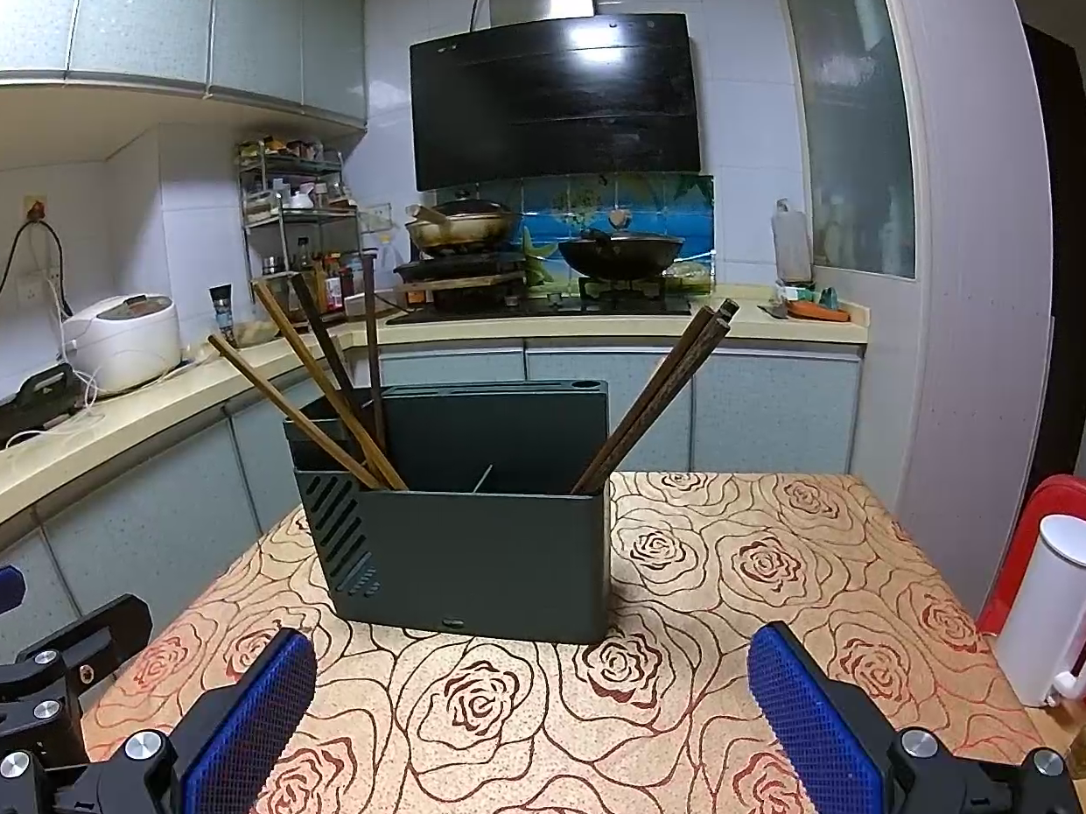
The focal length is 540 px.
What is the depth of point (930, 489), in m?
0.787
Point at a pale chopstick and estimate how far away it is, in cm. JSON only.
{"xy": [266, 389], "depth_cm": 29.0}
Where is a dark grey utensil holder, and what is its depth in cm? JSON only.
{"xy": [485, 546], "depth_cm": 33.3}
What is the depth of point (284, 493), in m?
1.039
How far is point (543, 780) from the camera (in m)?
0.254
